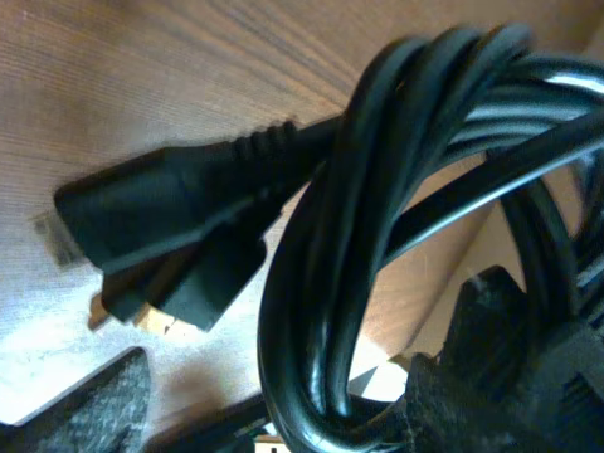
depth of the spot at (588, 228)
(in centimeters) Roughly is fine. Approx. 11 centimeters
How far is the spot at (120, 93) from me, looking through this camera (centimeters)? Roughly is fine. Approx. 18 centimeters
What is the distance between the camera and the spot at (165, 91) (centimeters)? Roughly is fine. Approx. 20 centimeters
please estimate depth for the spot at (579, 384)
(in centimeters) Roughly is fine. Approx. 11 centimeters
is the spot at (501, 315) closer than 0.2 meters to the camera Yes
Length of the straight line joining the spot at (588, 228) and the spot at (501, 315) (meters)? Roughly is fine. Approx. 0.03 meters
